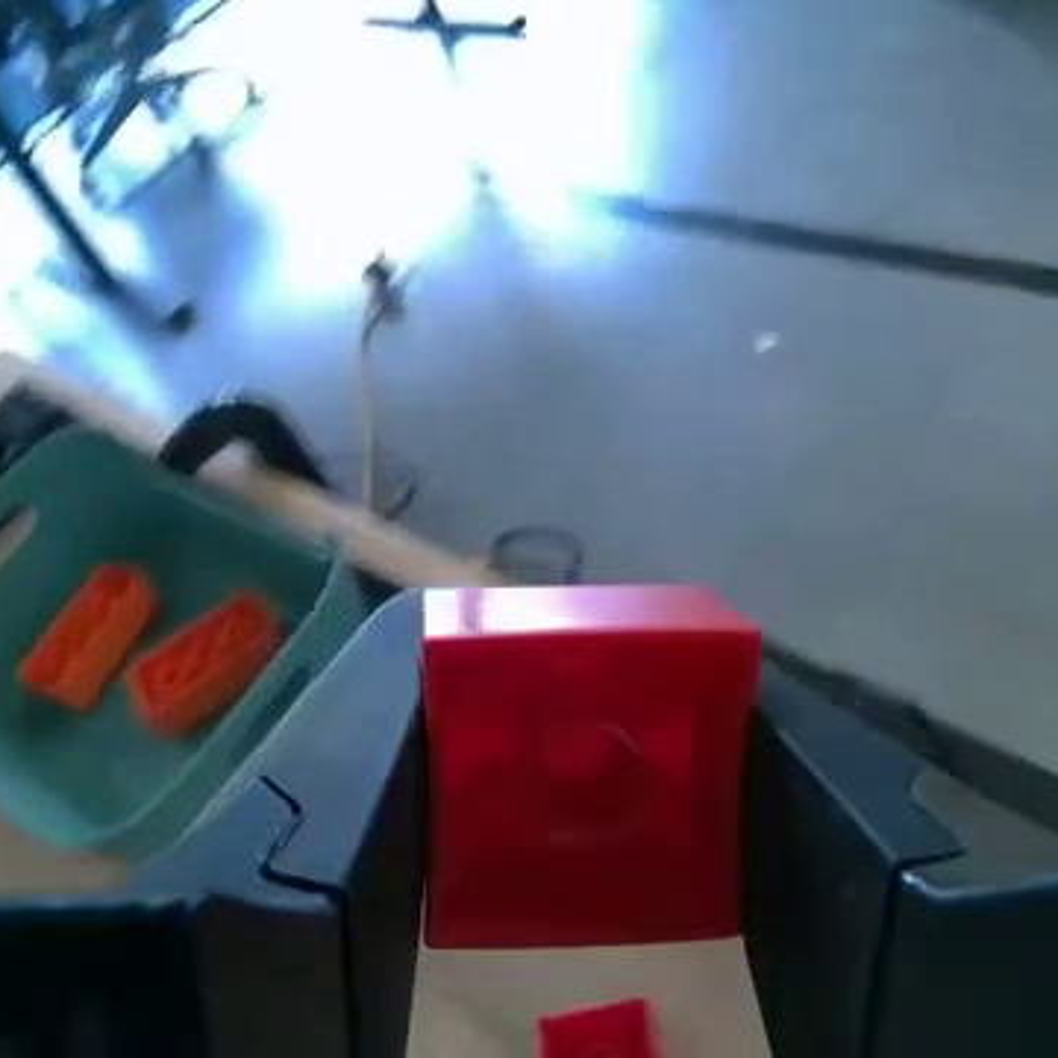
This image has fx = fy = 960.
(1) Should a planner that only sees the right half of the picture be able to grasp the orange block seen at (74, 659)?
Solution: no
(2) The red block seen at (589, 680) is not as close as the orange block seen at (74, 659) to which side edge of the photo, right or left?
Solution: left
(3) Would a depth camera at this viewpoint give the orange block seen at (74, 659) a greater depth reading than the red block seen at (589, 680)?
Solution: yes
